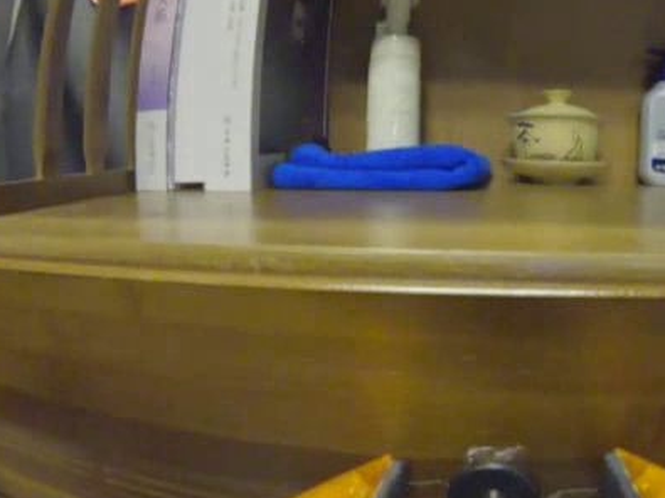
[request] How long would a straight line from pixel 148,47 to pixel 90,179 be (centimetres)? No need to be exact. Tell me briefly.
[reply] 12 cm or so.
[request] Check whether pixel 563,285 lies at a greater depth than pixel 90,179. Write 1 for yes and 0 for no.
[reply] 0
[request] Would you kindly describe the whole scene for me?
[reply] A wooden piece of furniture fills most of the view, with several household items lined up along its top and wooden slats at the left. Parts of a gripper with orange tips show at the bottom edge.
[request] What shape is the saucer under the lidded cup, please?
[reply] The saucer is round.
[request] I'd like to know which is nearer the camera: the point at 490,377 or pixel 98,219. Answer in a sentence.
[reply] It's the point at 490,377.
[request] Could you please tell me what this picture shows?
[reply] It shows a wooden surface holding upright books, a folded blue cloth, a white pump bottle, a lidded cup on a saucer and part of another bottle.
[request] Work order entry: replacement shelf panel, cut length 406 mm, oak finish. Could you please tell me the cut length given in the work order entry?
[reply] The cut length given is 406 mm.
